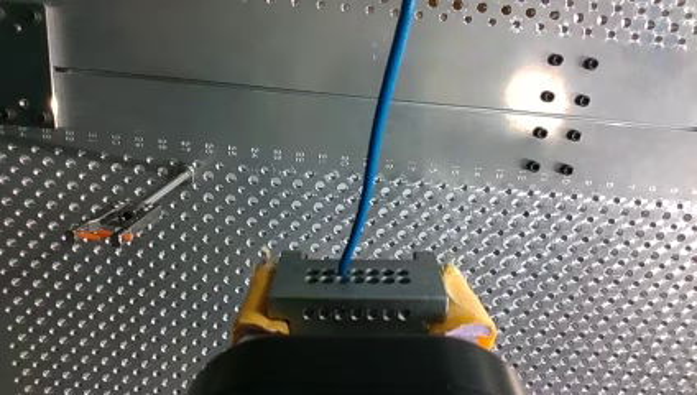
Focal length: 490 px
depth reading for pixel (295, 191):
44.8 cm
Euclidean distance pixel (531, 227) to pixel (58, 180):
43.1 cm
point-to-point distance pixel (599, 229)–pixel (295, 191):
28.5 cm
